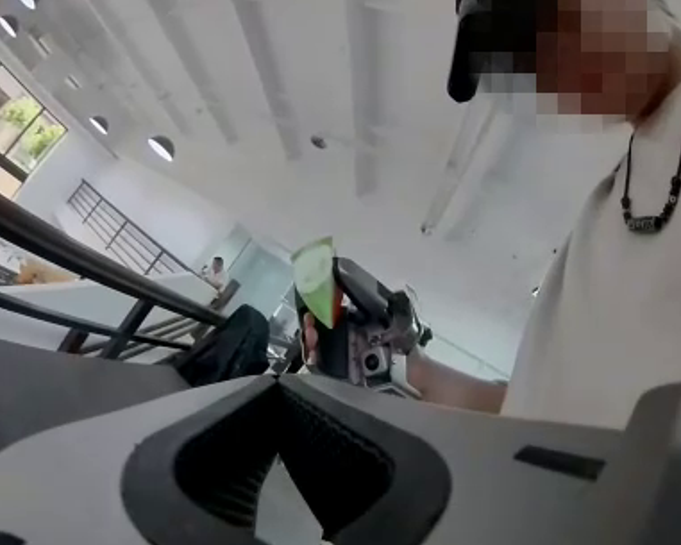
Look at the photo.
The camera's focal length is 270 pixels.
Find the distance between the point at <43, 242> and the camera. Report lengths in inches.
15.2 inches
What's the length of the vector from the point at <354, 347> to the slice near <320, 279>? Report lengths in inches.
4.1 inches
How much further from the camera does the slice near <320, 279> appear to be than the point at <372, 419>? Report lengths in inches.
7.1 inches
How far does the camera sit from the point at <326, 356>? Report lengths in inches.
12.1 inches
Tell me the distance between the camera and the point at <354, 347>. Report lengths in inches.
12.5 inches
